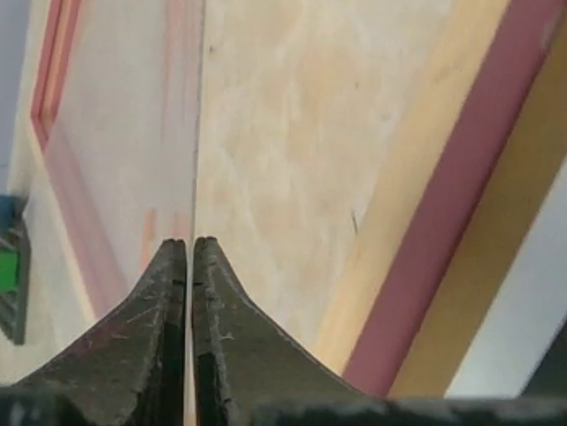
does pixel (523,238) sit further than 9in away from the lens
No

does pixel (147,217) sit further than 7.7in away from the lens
Yes

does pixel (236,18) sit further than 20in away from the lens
No

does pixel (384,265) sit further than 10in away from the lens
No

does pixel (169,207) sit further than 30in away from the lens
No

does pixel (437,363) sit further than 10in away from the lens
No

